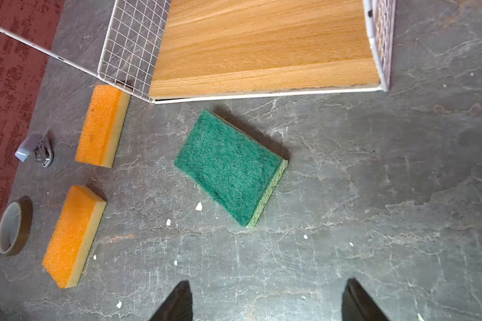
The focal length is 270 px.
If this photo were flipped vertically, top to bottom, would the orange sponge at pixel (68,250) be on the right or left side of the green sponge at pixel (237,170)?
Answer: Left
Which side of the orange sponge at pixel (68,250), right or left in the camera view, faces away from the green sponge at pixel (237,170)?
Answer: Left
